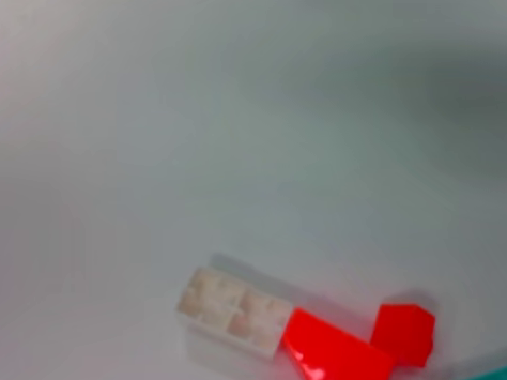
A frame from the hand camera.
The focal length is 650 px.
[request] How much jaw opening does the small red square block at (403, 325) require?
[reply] 17 millimeters.
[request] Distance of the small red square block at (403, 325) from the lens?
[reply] 188 millimeters.
